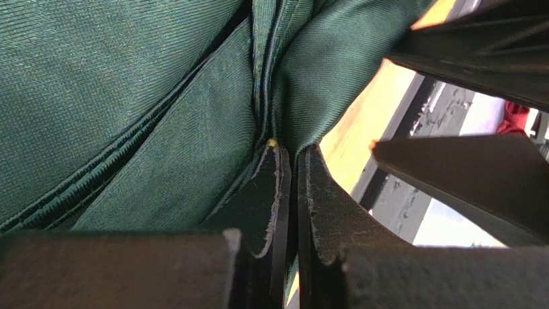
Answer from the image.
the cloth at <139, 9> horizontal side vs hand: left
